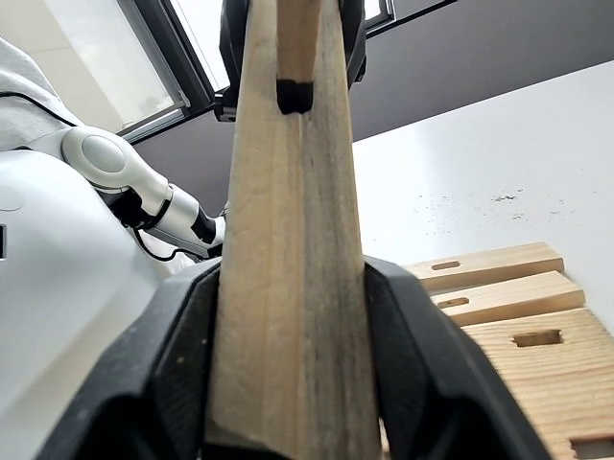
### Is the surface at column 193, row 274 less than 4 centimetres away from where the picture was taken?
No.

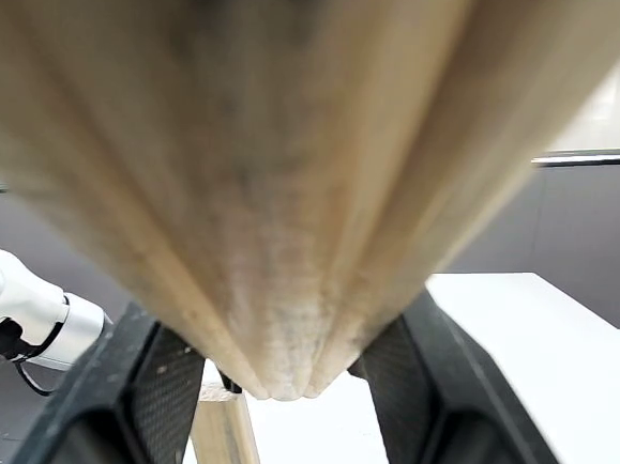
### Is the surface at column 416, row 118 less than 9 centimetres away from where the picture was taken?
Yes.

